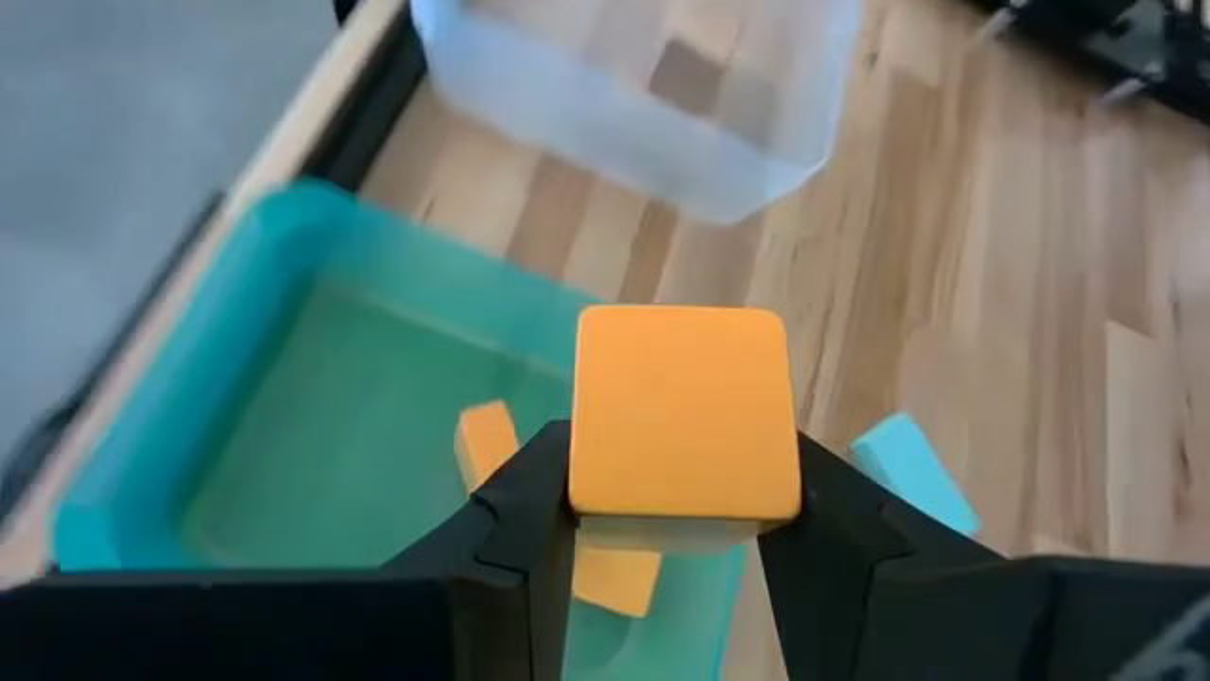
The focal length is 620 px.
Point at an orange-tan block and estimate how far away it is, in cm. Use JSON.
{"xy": [683, 483], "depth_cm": 8.0}
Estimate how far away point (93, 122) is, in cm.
109.6
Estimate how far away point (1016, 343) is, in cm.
33.7
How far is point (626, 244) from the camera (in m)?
0.294
